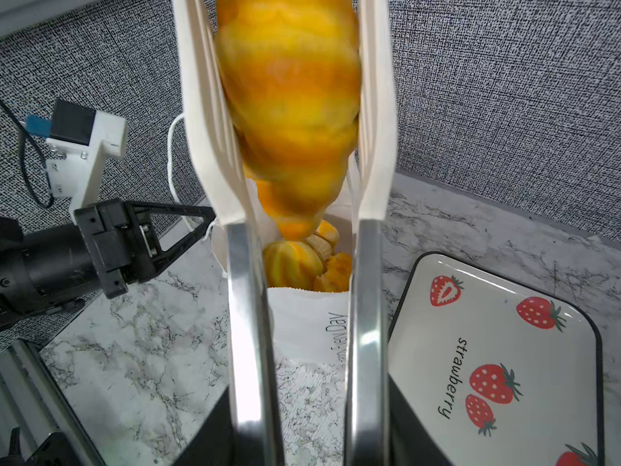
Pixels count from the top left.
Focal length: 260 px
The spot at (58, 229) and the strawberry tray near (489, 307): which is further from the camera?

The strawberry tray near (489, 307), by depth.

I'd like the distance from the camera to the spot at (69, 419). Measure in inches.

About 16.7 in.

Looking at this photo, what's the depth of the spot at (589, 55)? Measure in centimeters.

Close to 35.2 cm.

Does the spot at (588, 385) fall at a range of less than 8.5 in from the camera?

no

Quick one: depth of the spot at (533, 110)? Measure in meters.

Approximately 0.432 m.

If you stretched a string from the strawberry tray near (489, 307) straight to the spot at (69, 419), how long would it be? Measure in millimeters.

The distance is about 692 mm.

